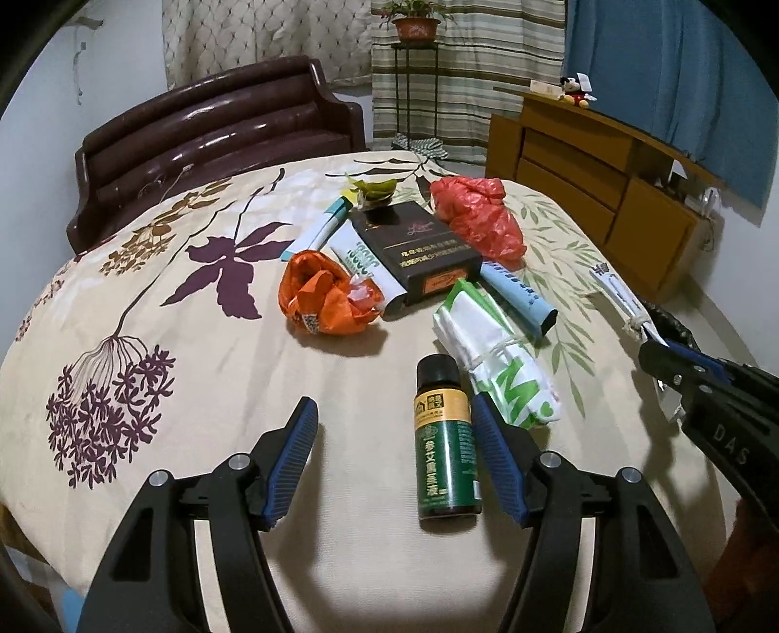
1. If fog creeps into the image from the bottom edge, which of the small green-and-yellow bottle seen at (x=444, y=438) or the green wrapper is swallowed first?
the small green-and-yellow bottle
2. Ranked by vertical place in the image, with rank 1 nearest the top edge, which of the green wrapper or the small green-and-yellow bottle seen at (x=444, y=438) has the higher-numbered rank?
the small green-and-yellow bottle
